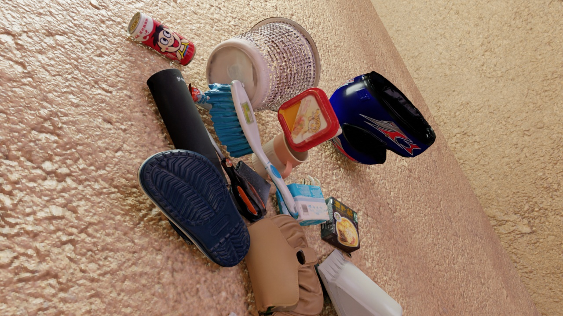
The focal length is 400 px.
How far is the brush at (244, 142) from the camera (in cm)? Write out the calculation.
Opposite edges: (234, 80), (295, 219)
True size parallel to the image plane ~ 31.1 cm
Apparent size = sqrt((295 - 234)**2 + (219 - 80)**2) = 152 px
Depth = focal length * true size / apparent size = 400 * 31.1 / 152 = 81.8 cm
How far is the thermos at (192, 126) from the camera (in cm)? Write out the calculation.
Opposite edges: (174, 68), (225, 183)
True size parallel to the image plane ~ 24.0 cm
Apparent size = sqrt((225 - 174)**2 + (183 - 68)**2) = 126 px
Depth = focal length * true size / apparent size = 400 * 24.0 / 126 = 76.2 cm
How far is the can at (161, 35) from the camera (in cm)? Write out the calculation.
Opposite edges: (130, 21), (194, 55)
True size parallel to the image plane ~ 15.0 cm
Apparent size = sqrt((194 - 130)**2 + (55 - 21)**2) = 72 px
Depth = focal length * true size / apparent size = 400 * 15.0 / 72 = 83.3 cm
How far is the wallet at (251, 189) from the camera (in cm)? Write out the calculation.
Opposite edges: (250, 167), (250, 222)
True size parallel to the image plane ~ 11.4 cm
Apparent size = 222 - 167 = 55 px
Depth = focal length * true size / apparent size = 400 * 11.4 / 55 = 82.9 cm
